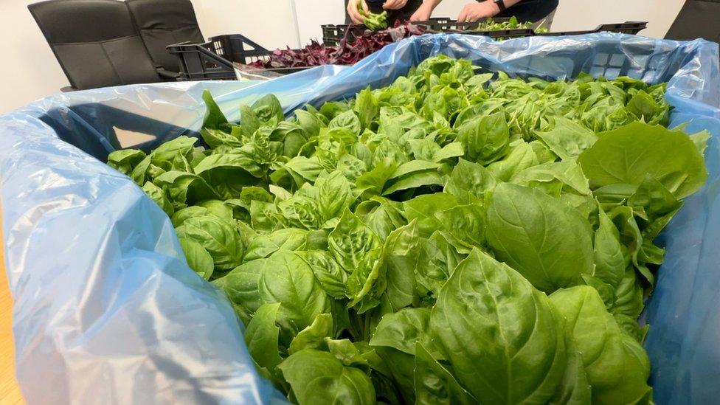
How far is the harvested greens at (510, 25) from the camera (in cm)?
144.8
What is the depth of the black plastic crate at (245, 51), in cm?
101.2
